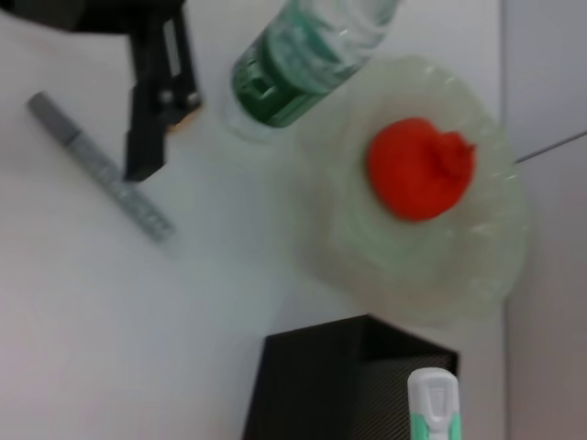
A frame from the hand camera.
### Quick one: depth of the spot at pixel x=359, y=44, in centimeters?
Approx. 31.7 centimeters

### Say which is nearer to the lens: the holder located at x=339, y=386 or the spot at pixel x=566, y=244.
The holder located at x=339, y=386

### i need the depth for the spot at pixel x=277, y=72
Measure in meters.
Approx. 0.344 meters

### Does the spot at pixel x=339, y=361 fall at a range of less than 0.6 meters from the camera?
Yes

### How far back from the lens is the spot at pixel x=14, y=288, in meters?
Approx. 0.305 meters

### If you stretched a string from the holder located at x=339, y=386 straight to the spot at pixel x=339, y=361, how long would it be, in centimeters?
Approx. 1.4 centimeters

